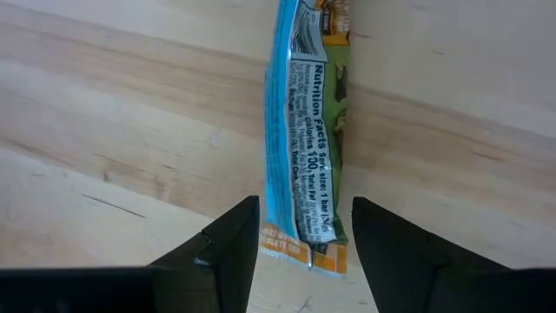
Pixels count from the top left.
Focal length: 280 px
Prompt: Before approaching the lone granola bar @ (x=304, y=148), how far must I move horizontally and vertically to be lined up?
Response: Left by 0.2 cm, up by 2.5 cm.

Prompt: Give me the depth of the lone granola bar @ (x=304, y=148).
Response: About 9.9 cm.

